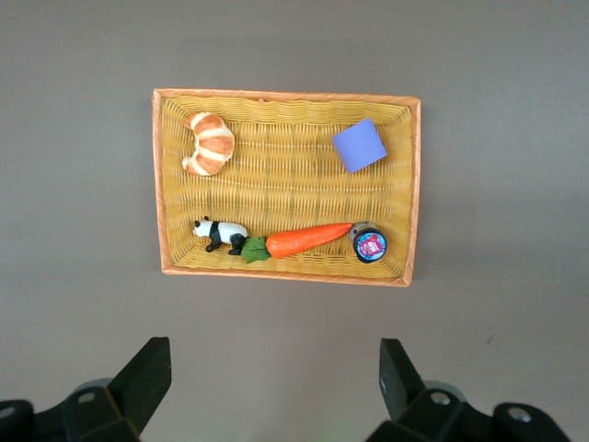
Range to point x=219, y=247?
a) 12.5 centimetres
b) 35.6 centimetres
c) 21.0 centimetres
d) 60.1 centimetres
d
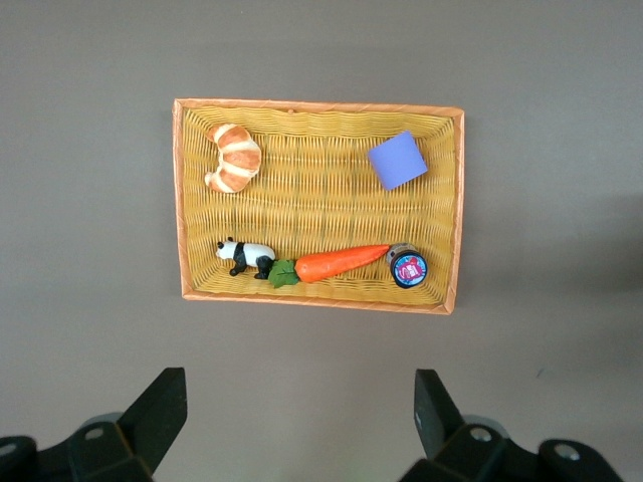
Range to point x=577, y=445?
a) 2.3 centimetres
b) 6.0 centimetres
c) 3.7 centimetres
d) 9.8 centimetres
d
